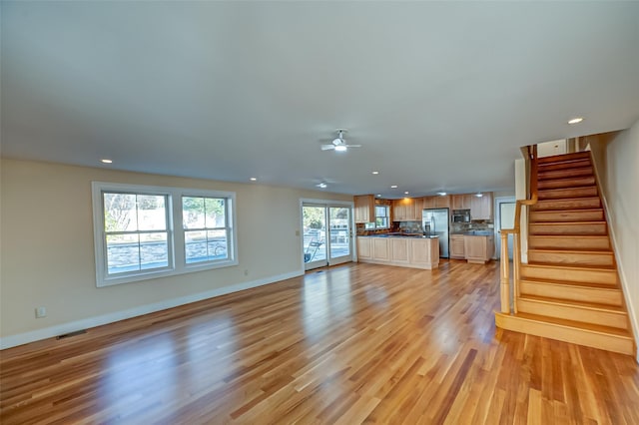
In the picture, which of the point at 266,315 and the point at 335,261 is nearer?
the point at 266,315

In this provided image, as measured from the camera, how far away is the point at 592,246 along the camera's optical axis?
361cm

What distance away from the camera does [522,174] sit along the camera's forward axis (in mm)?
3848

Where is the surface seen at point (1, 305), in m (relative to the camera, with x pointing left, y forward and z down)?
(3.82, 3.14, 1.12)

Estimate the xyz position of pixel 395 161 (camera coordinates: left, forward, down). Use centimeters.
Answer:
(-111, 378, -74)

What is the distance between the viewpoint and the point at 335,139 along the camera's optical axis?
2557 mm

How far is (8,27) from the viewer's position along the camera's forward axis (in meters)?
1.09

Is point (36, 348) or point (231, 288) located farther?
point (231, 288)

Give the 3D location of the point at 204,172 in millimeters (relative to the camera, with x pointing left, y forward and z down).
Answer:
(1899, 4301, -666)

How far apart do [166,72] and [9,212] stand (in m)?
3.52

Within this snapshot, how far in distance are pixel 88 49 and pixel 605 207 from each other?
579 centimetres

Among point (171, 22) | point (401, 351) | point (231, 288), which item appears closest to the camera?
point (171, 22)

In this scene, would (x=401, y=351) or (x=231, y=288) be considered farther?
(x=231, y=288)

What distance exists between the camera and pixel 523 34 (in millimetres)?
1196

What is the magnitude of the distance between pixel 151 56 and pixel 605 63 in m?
2.44

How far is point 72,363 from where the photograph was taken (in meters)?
2.76

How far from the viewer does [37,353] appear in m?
3.00

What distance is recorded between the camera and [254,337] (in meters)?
3.21

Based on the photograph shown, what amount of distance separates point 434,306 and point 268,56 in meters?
4.22

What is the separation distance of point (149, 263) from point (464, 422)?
4.68 m

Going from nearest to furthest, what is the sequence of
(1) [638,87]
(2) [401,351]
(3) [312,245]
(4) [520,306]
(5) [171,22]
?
(5) [171,22] → (1) [638,87] → (2) [401,351] → (4) [520,306] → (3) [312,245]

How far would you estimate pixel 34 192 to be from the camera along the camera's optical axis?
336 cm

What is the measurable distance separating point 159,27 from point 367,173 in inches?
154
